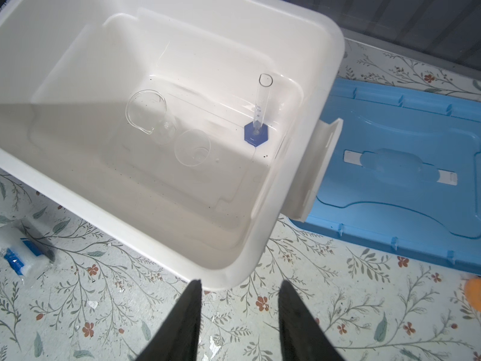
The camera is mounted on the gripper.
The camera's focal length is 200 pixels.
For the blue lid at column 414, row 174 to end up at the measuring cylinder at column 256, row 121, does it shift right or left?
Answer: left
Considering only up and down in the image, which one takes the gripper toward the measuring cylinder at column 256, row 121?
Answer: up
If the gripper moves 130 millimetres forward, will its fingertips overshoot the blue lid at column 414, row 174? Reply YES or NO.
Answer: NO
